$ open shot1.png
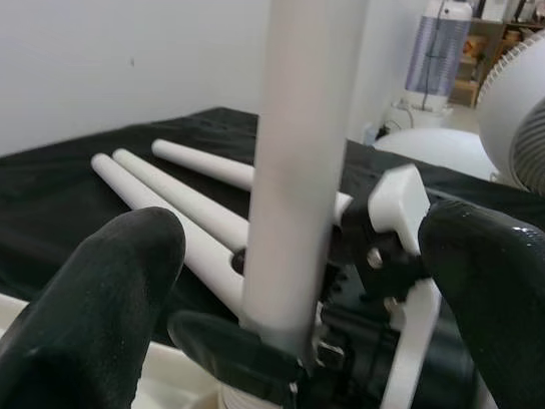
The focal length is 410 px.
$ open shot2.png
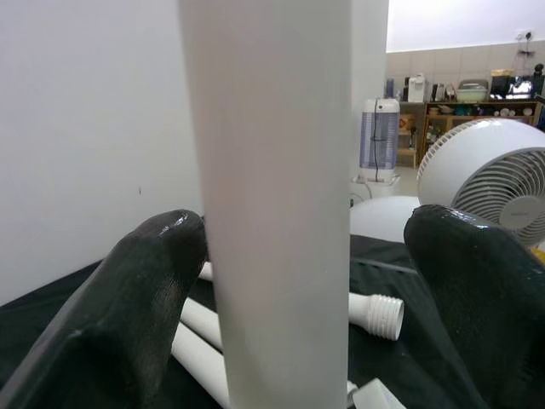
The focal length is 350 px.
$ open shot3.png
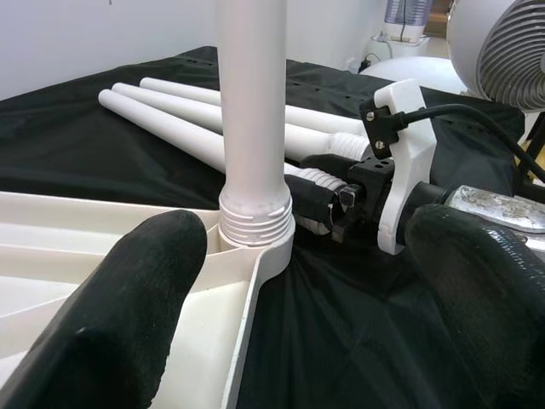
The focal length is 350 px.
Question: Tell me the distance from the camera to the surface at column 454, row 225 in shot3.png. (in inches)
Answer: 3.2

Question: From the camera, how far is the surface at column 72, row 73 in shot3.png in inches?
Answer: 21.2

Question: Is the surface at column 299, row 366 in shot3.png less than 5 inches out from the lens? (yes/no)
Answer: no

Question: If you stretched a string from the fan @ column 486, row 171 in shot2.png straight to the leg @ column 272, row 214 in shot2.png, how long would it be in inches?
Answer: 19.7

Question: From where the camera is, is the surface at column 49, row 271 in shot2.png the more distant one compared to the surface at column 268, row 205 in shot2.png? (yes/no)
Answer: yes

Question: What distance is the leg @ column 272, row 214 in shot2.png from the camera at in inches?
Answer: 2.9

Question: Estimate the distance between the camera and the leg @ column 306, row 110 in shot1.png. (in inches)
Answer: 5.5

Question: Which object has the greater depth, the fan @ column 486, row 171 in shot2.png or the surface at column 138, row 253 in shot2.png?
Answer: fan @ column 486, row 171 in shot2.png

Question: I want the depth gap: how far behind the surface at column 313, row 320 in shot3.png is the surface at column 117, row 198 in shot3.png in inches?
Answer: 4.6

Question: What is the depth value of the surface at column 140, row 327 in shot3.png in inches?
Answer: 2.4

